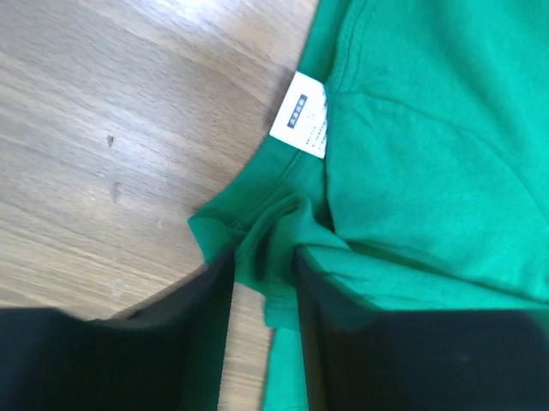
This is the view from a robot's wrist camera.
Q1. How far is the green cloth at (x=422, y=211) laterally from where the fingertips are? A rough figure will do.
A1. 9 cm right

Q2. Could you estimate how far the green cloth is from the camera? A rough figure will do.
A2. 19 cm

